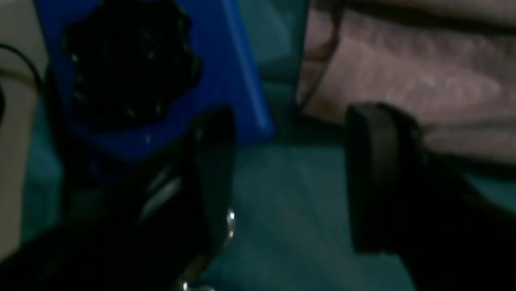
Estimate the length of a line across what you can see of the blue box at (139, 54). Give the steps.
True span ≈ 10.0 cm
Edge pixels: (56, 79), (242, 24)
Span in the image = sqrt((242 - 56)^2 + (79 - 24)^2) = 194 px
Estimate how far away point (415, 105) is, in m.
0.197
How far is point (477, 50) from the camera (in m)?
0.199
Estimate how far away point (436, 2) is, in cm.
19.9
